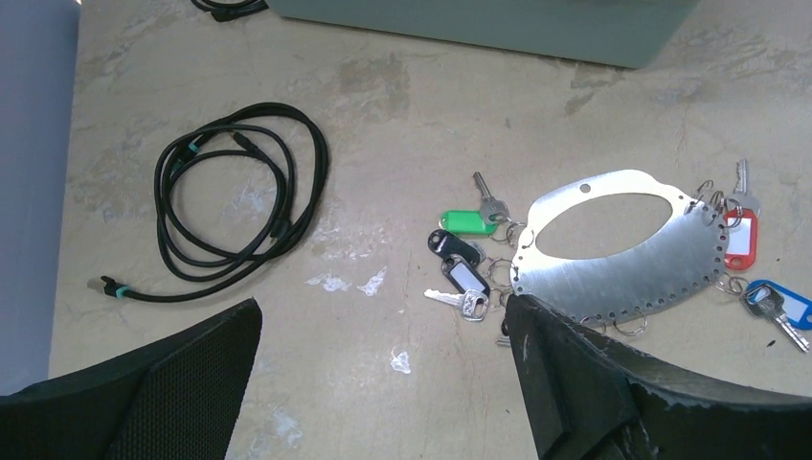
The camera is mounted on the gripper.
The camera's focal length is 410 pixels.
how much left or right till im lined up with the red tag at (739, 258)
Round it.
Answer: Right 26 centimetres.
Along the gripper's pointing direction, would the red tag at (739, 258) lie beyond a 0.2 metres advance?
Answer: No.
